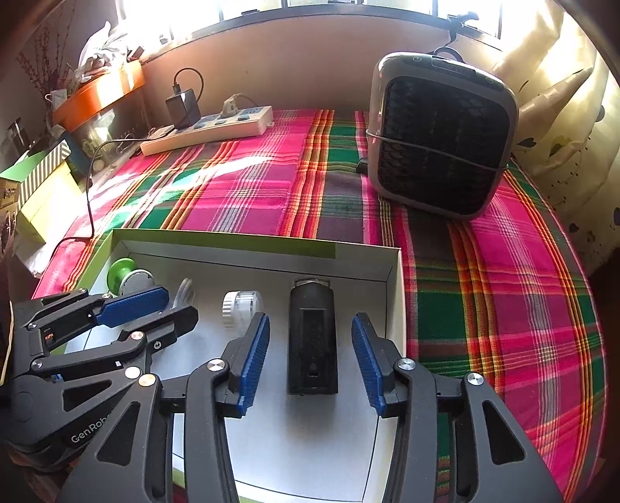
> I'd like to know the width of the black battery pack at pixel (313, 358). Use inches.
I'd put it at 0.9 inches.
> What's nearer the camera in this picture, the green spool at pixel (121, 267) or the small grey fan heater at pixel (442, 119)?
Pretty sure it's the small grey fan heater.
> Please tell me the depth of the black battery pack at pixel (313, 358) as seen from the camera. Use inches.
Depth: 4.3 inches.
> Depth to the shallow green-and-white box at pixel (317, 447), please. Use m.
The camera is 0.098 metres from the shallow green-and-white box at pixel (317, 447).
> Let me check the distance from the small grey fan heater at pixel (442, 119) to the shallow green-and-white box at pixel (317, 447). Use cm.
About 21.5 centimetres, straight-line.
